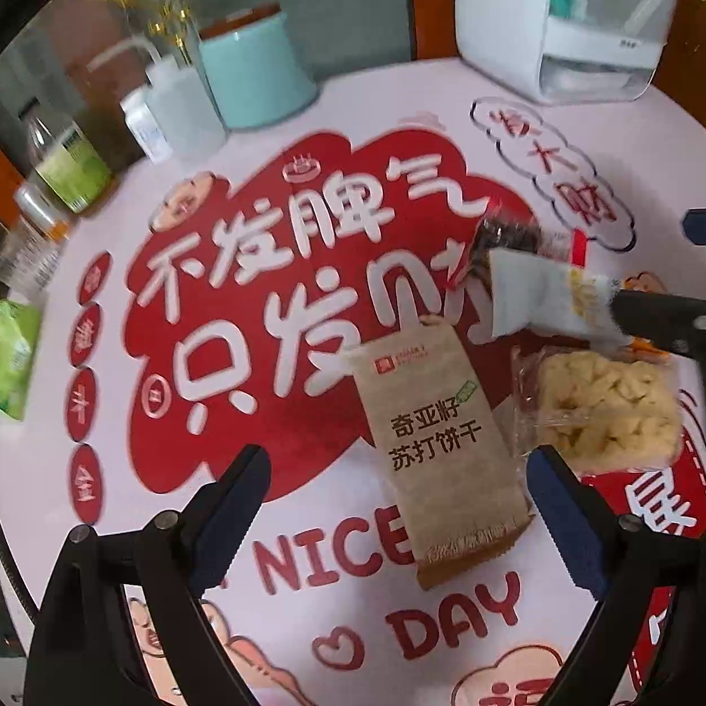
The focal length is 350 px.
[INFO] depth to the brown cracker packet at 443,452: 15 cm.
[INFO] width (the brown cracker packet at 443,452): 6 cm.
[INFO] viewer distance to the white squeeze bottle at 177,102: 22 cm.
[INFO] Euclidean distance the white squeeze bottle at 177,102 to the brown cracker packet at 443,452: 37 cm.
